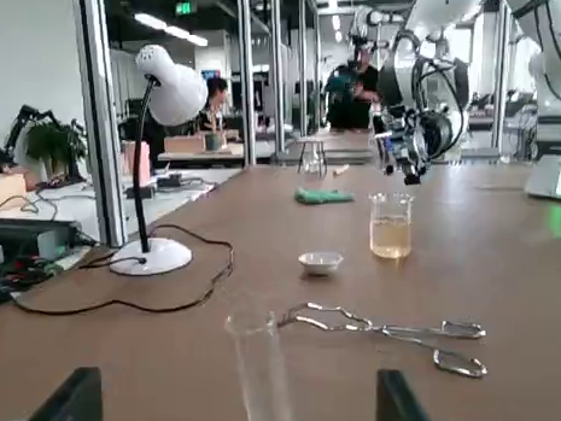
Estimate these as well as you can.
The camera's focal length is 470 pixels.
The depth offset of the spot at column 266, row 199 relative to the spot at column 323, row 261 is 61.7 cm.
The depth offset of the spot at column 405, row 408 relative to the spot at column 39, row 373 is -35.6 cm.
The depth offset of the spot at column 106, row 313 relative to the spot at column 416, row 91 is -34.6 cm.
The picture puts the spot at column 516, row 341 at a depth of 50.5 cm.
